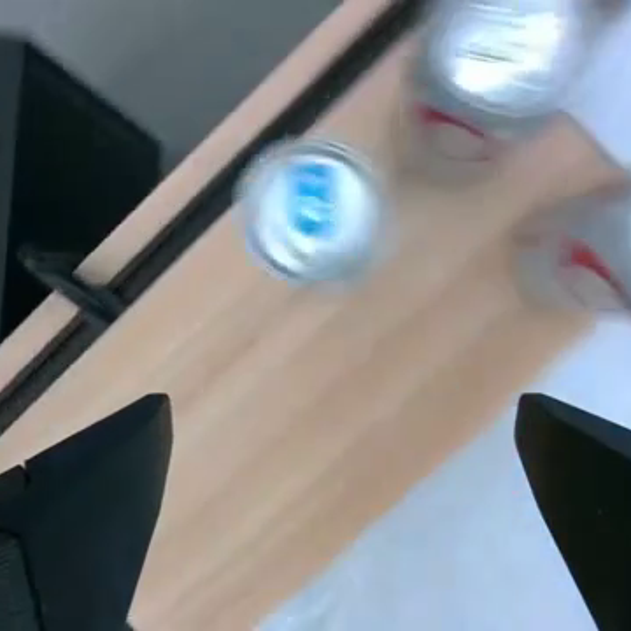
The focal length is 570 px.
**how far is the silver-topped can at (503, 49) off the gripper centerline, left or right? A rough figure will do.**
right: 6cm

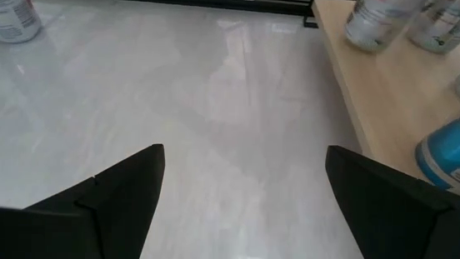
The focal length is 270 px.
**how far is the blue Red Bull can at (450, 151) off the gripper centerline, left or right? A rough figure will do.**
right: 16cm

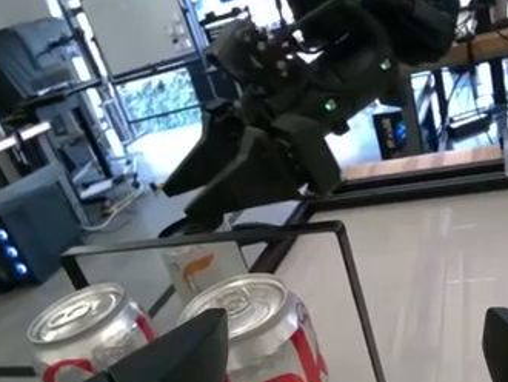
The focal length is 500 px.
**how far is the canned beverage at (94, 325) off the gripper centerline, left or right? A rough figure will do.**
left: 12cm

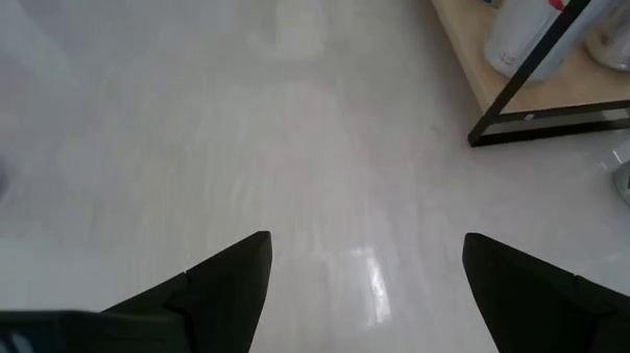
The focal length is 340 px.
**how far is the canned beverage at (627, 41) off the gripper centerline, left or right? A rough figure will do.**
right: 23cm

